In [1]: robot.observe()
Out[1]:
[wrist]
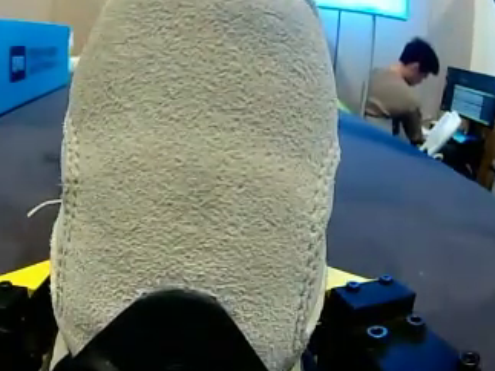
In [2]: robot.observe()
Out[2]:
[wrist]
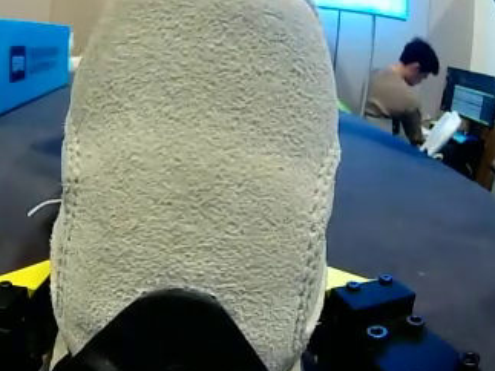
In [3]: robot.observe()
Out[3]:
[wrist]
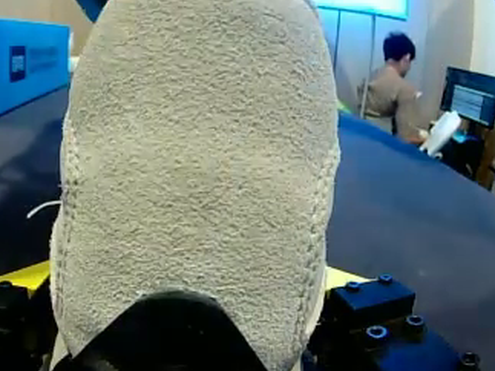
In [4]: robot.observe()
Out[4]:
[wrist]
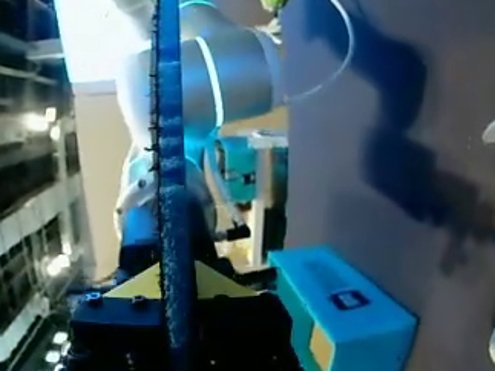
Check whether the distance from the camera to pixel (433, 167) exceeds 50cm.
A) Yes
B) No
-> B)
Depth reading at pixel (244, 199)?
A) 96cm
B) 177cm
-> B)
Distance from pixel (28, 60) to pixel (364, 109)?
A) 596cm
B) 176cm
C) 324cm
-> A)
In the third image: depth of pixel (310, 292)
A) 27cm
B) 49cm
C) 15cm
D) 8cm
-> D)
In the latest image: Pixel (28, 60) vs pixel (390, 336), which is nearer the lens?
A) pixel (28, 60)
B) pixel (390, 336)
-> B)
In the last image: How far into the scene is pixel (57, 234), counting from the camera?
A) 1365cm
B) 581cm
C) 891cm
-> B)
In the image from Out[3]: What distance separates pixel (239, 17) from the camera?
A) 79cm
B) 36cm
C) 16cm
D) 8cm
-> D)
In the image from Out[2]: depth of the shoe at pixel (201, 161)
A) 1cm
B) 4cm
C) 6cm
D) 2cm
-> C)
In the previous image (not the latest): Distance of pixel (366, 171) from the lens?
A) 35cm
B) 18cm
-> A)
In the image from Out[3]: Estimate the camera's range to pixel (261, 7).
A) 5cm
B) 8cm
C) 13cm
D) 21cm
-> B)
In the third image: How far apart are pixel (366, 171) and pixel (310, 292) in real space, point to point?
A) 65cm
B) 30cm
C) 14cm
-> B)
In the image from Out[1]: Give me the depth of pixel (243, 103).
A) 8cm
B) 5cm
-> A)
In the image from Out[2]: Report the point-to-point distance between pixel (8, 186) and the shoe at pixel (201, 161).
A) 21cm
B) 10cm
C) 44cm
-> A)
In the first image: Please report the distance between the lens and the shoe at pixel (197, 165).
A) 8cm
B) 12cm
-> A)
